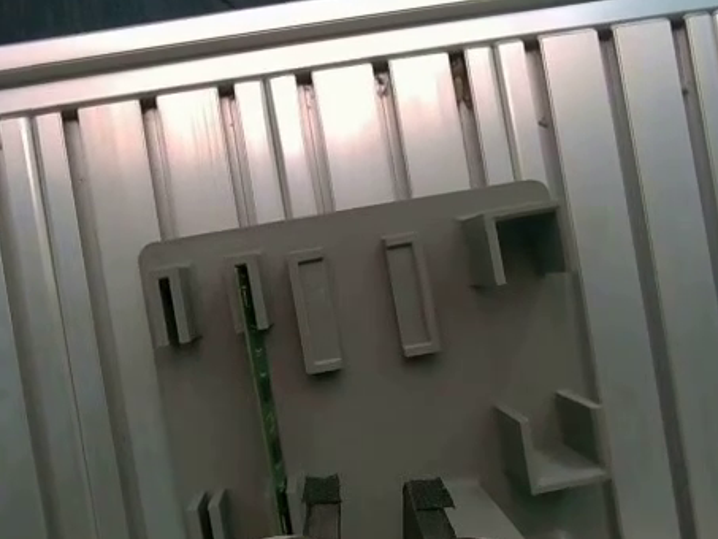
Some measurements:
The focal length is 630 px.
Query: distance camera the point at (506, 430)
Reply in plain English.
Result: Along the camera's viewing axis, the point at (506, 430) is 30.0 centimeters out.
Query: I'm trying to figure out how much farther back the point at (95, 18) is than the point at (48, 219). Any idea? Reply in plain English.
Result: The depth of the point at (95, 18) exceeds that of the point at (48, 219) by 81.4 centimeters.
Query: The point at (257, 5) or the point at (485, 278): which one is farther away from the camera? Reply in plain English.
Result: Ranking the point at (257, 5) and the point at (485, 278) by depth, the farther comes out as the point at (257, 5).
